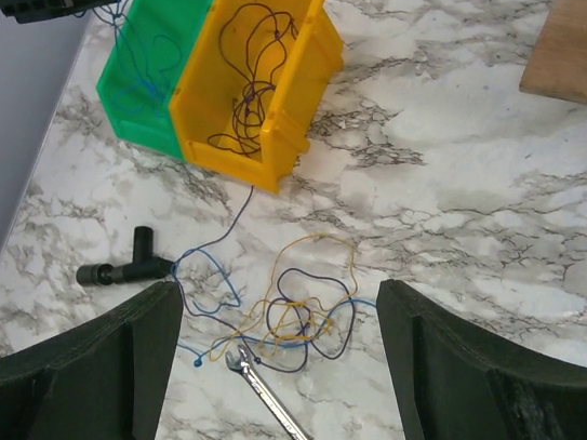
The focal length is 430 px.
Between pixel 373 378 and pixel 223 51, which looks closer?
pixel 373 378

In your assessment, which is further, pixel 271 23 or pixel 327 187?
pixel 271 23

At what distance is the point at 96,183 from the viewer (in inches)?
22.00

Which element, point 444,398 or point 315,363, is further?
point 315,363

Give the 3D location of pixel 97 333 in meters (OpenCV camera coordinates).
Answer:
(-0.044, 0.026, 0.095)

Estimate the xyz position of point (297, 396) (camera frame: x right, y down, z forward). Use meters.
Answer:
(0.004, 0.158, 0.374)

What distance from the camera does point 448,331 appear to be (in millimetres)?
94

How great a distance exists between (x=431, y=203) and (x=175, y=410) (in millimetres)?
324

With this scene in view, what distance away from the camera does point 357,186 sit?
0.396 meters

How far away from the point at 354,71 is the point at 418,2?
88 millimetres

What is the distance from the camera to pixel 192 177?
487 millimetres

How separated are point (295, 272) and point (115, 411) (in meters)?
0.312

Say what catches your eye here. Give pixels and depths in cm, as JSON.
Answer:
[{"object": "marble tabletop", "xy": [466, 189], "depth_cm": 35.2}]

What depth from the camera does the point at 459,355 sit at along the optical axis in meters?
0.080

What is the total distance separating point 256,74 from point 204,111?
0.075 m

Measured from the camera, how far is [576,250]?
0.307m

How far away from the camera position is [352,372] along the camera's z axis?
1.175 feet

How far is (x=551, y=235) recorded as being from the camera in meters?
0.317
